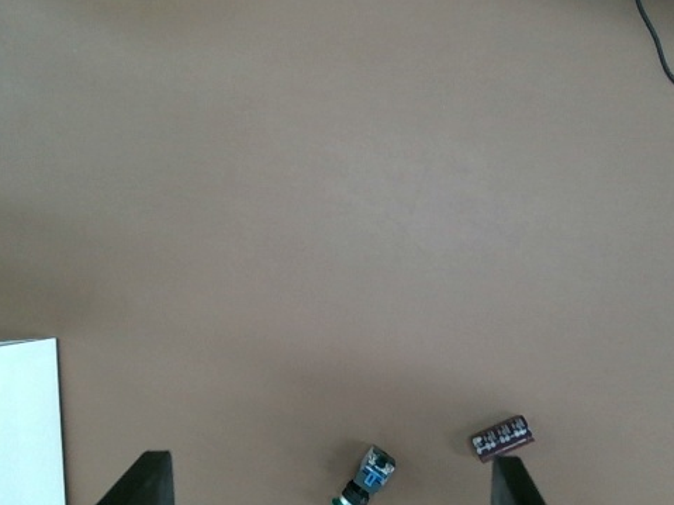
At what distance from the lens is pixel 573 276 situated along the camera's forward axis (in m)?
0.575

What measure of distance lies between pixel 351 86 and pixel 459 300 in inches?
10.54

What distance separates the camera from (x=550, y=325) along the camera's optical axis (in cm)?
57.7

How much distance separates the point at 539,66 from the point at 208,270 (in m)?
0.433

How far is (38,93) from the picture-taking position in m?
0.670

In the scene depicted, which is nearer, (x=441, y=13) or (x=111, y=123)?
(x=441, y=13)

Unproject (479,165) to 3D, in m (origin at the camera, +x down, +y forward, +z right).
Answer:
(-0.096, 0.593, 0.157)

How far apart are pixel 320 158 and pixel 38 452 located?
44.9cm

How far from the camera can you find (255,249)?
627 millimetres

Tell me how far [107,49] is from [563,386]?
646 mm

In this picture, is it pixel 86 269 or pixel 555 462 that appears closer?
pixel 555 462

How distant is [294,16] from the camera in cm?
62.8

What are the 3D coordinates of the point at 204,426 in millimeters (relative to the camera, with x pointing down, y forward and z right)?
(201, 631, -152)

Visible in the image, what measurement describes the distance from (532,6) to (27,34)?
586mm

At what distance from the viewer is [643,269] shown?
564 mm

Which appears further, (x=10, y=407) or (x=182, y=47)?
(x=182, y=47)

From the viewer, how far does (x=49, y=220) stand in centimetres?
66.4

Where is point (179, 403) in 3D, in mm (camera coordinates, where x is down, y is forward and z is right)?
(174, 636, -181)

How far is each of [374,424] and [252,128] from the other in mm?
362

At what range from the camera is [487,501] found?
582 millimetres

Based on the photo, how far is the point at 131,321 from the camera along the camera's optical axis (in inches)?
25.46
